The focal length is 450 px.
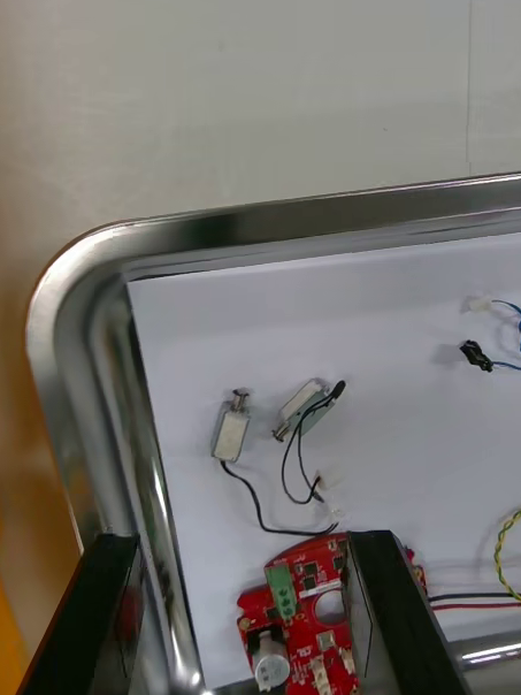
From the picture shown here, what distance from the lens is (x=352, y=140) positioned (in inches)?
6.42

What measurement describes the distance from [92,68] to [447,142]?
12.9 centimetres

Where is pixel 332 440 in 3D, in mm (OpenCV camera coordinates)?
(31, 40, 196)

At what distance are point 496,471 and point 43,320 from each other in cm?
20.3

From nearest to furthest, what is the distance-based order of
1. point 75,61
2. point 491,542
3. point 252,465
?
point 75,61 → point 252,465 → point 491,542

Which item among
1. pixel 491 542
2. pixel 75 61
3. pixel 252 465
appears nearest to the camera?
pixel 75 61

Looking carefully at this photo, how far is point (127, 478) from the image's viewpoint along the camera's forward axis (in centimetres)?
17.8

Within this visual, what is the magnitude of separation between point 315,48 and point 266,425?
0.14 meters

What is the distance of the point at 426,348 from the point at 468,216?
0.06 meters

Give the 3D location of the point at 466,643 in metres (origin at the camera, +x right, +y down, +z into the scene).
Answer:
(0.108, 0.156, 0.243)

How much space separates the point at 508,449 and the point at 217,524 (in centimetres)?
13.7

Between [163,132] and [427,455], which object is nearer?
[163,132]

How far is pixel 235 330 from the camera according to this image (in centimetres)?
17.6

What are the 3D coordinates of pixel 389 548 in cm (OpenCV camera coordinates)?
(2.7, 4.2, 9.5)

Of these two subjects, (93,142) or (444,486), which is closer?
(93,142)

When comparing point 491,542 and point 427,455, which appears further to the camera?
point 491,542

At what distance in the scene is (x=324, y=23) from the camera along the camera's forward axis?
5.92 inches

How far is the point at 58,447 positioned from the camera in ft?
0.49

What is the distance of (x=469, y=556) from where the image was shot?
0.23m

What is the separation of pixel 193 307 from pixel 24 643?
0.595ft

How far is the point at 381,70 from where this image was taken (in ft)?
0.52

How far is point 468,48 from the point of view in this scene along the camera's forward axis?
0.521 feet

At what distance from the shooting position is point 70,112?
0.489 feet
